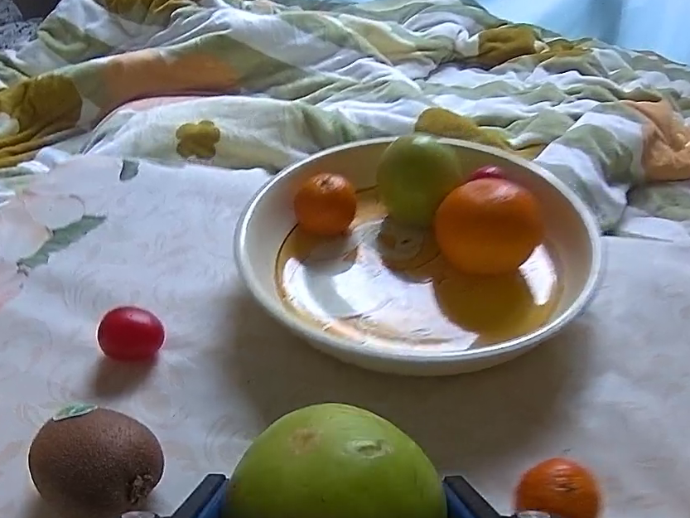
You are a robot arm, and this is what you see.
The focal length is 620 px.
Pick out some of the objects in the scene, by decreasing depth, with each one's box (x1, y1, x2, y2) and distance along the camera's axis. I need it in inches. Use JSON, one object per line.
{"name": "white bowl", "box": [235, 138, 603, 375], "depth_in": 12.5}
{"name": "small red fruit", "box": [98, 307, 165, 361], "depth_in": 11.7}

